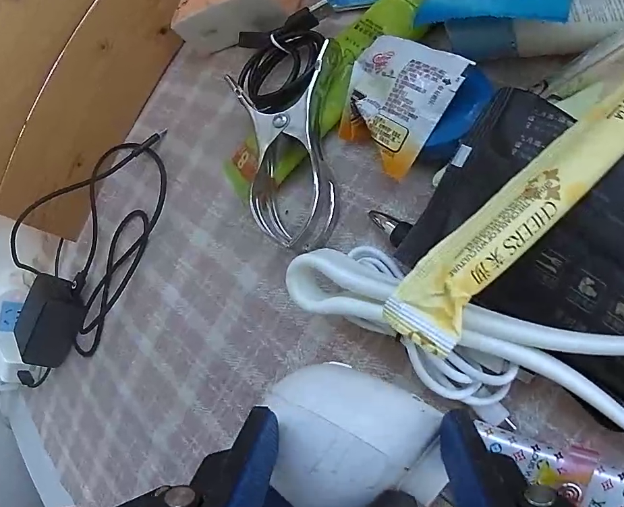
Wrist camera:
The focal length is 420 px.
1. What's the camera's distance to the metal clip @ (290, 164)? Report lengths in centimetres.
20.5 cm
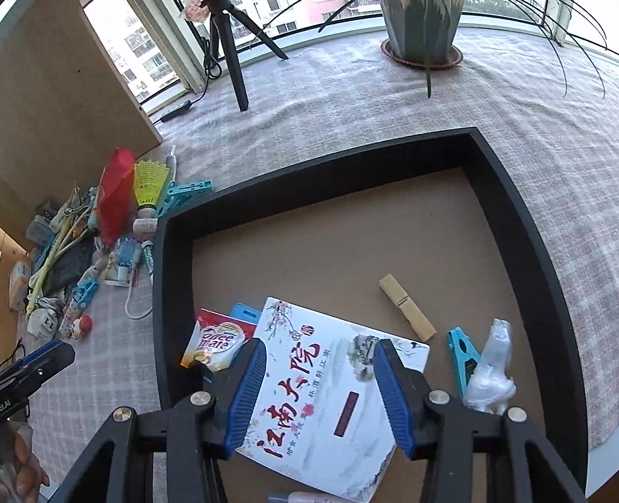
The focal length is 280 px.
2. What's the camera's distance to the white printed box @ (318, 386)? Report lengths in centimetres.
16.7 cm
